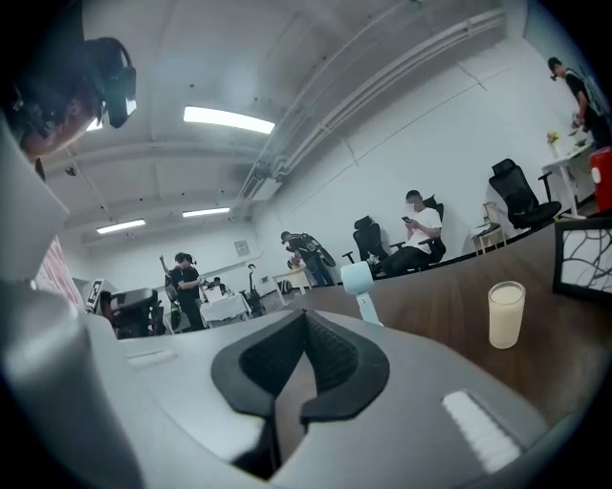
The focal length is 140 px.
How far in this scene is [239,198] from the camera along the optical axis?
369.5 cm

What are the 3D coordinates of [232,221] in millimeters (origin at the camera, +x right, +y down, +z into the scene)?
(-2714, -590, 4973)

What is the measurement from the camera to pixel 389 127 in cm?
176.6

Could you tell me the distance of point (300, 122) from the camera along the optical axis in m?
2.273

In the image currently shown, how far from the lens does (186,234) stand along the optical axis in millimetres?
3848

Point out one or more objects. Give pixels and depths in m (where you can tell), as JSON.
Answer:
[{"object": "fan", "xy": [359, 287], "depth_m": 0.250}, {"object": "cream cup", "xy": [506, 313]}]

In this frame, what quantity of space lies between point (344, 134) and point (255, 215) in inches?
160.39

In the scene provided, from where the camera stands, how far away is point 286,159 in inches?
111.98

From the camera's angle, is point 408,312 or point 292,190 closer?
point 408,312

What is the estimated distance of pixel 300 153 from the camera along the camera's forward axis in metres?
2.532

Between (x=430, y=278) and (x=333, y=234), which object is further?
(x=333, y=234)

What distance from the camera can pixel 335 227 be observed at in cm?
290.9

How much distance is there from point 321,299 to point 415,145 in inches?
94.70

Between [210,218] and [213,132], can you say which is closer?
[213,132]

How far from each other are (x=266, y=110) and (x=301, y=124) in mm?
758

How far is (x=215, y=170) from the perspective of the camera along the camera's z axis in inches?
111.86

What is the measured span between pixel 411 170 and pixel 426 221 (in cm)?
86.0

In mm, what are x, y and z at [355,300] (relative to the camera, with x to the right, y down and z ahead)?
(189, 246, 517)
